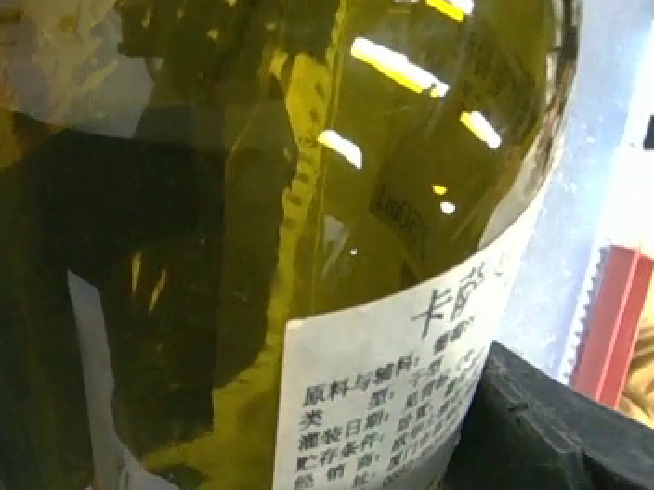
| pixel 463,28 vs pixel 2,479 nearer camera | pixel 463,28 |
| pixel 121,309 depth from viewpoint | 67 mm |
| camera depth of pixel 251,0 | 60 mm |
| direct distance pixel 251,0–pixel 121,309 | 27 mm |
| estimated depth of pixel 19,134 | 62 mm |
